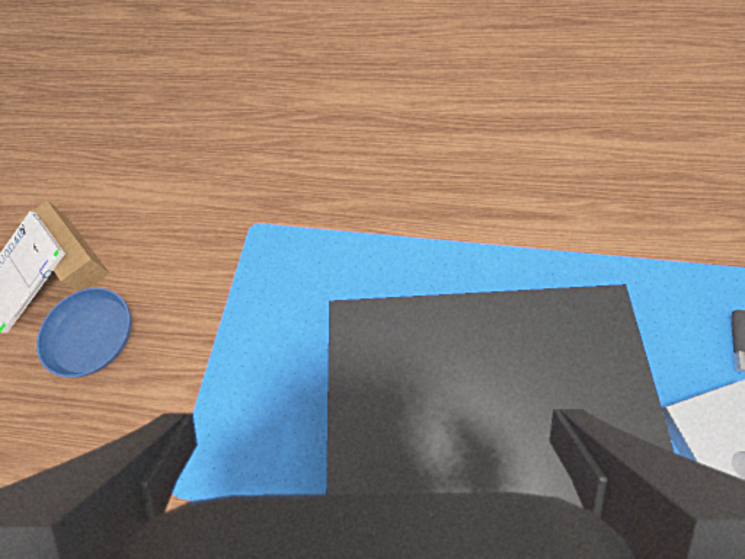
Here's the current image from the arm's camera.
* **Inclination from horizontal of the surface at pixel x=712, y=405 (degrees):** 0
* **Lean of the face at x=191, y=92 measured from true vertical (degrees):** 90
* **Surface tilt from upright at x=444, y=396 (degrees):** 90
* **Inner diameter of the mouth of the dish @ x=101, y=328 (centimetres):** 8.2
